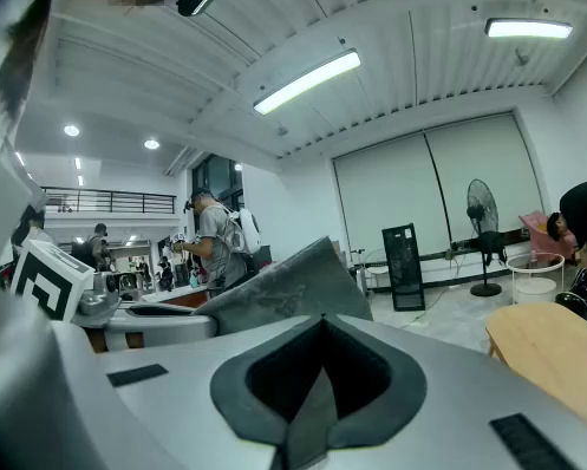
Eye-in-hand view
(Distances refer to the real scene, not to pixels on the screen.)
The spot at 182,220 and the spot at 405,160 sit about 7.97m from each other.
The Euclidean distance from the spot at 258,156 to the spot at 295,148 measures 0.78m.
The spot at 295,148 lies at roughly 3.36m from the camera.
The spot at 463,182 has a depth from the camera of 1.96m.
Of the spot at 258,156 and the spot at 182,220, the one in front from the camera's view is the spot at 258,156.
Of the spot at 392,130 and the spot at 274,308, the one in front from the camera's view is the spot at 274,308.
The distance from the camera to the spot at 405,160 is 2.51m.
